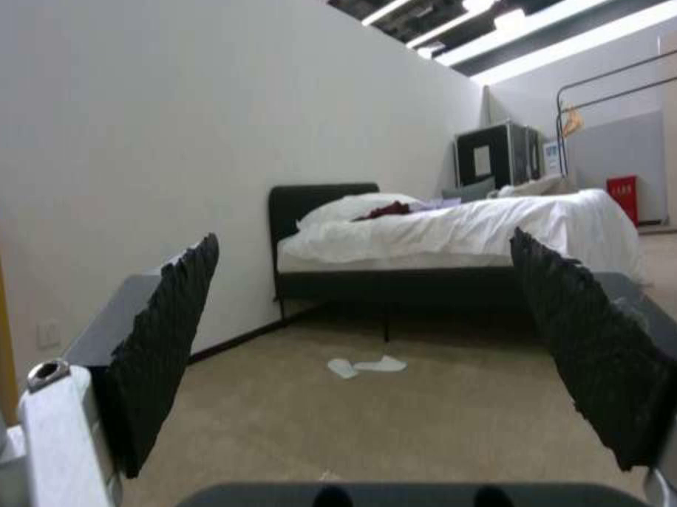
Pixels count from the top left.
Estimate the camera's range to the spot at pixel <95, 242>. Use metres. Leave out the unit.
1.91
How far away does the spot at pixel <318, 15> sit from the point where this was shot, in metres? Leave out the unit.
3.18
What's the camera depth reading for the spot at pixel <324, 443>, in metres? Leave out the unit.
1.24
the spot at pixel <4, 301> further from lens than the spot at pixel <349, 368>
no
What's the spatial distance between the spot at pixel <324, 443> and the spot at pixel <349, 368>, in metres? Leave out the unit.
0.59
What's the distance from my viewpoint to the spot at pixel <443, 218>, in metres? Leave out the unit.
1.81
